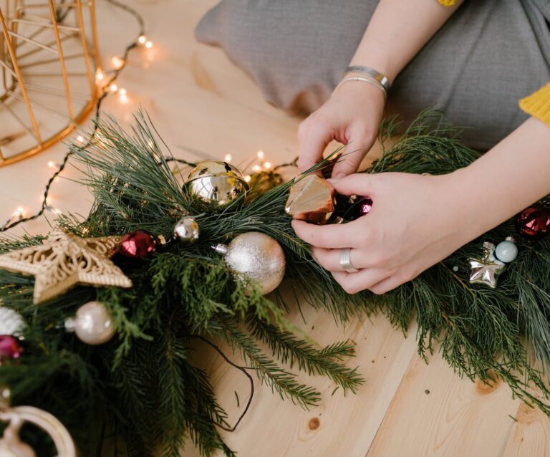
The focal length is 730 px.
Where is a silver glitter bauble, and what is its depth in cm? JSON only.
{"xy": [256, 258], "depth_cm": 72.8}
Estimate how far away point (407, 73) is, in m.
0.930
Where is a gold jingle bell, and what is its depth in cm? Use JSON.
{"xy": [215, 185], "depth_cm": 75.1}
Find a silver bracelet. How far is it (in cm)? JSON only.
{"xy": [367, 81], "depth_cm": 86.0}
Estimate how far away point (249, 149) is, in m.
1.020
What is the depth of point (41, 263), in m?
0.666
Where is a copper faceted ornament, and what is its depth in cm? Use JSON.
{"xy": [311, 200], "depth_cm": 73.4}
